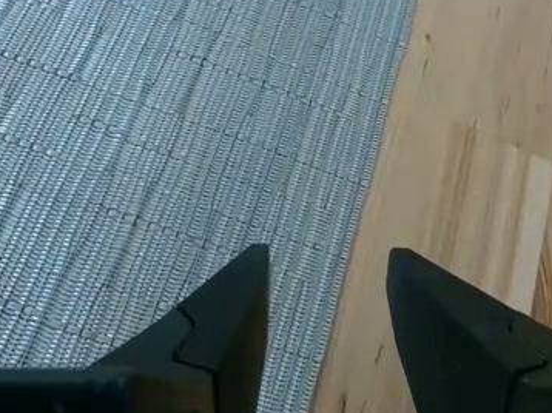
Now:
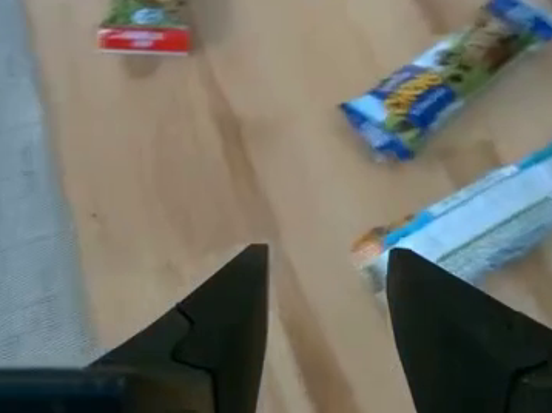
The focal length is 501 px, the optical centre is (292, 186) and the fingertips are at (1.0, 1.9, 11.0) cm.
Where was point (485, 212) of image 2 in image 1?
out of view
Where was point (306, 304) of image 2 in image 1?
out of view
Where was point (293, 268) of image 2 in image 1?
out of view
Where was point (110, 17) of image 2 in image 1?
out of view
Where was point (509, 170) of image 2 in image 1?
out of view
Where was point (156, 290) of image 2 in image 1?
[446, 148]
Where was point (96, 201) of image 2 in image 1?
[435, 25]
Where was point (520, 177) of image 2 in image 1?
out of view
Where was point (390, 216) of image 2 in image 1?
out of view
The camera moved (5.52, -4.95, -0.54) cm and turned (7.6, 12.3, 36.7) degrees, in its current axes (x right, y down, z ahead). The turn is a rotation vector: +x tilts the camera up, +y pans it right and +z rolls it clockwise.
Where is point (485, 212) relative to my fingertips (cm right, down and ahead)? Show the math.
Same point in image 1: out of view, so can't triangulate
Depth ≈ 19.9 cm
Right of the camera = (x − centre x) × depth / focal length = (485 − 292) × 19.9 / 501 = 7.7 cm
Down from the camera = (y − centre y) × depth / focal length = (212 − 186) × 19.9 / 501 = 1.0 cm
From the fingertips = (right, down, depth) − fingertips = (7.7, 1.0, 19.9) − (1.0, 1.9, 11.0) = (6.7, -0.9, 8.9) cm
Between the fingers? no
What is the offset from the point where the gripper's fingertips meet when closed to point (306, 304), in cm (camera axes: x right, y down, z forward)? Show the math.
Same point in image 1: out of view, so can't triangulate
Depth ≈ 18.8 cm
Right of the camera = (x − centre x) × depth / focal length = (306 − 292) × 18.8 / 501 = 0.5 cm
Down from the camera = (y − centre y) × depth / focal length = (304 − 186) × 18.8 / 501 = 4.4 cm
From the fingertips = (right, down, depth) − fingertips = (0.5, 4.4, 18.8) − (1.0, 1.9, 11.0) = (-0.5, 2.5, 7.8) cm
Between the fingers? no
